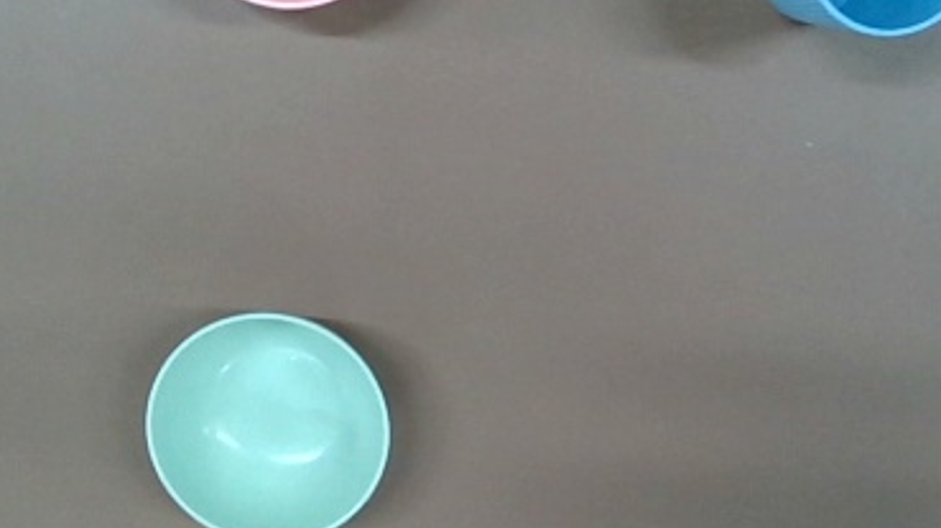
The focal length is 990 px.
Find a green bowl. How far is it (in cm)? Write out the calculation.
Location: (266, 414)
Endpoints: (146, 429), (388, 429)
Apparent size = 388 - 146 = 242 px
Actual size ~ 13.8 cm
Distance = focal length * actual size / apparent size = 990 * 13.8 / 242 = 56.5 cm
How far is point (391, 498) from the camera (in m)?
0.611
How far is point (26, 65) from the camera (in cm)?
55.7
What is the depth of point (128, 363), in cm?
59.4
